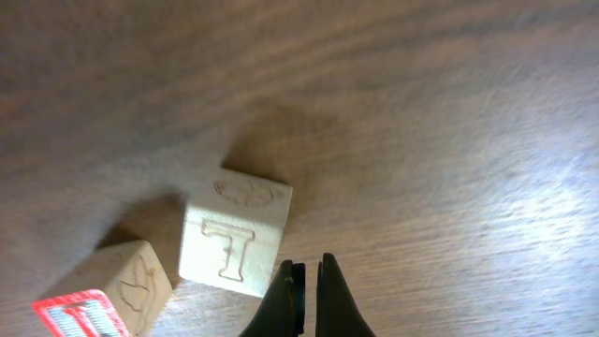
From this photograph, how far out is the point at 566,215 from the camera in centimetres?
11.4

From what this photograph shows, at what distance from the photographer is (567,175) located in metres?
0.109

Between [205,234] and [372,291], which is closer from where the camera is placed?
[205,234]

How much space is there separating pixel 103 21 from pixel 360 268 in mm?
133

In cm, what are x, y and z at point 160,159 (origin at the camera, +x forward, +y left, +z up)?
(11.8, 5.4, 0.4)

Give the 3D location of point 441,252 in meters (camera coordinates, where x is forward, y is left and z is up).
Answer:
(0.124, -0.058, -0.034)

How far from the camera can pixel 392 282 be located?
0.131m

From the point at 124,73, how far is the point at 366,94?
85 mm

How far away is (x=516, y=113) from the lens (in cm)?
10.3

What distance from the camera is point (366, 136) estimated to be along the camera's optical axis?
10.9 cm

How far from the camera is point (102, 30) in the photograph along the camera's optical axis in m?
0.103

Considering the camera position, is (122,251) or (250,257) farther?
(122,251)

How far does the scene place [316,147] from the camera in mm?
112

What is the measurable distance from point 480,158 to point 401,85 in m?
0.040

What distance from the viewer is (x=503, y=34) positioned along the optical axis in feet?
0.310

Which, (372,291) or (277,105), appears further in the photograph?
(372,291)

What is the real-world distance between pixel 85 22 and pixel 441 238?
15.2cm

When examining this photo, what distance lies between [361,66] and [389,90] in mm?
12

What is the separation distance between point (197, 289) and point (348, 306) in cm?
9.7

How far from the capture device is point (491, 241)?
0.121 m

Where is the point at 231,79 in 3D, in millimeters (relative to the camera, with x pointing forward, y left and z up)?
(105, 24, 31)
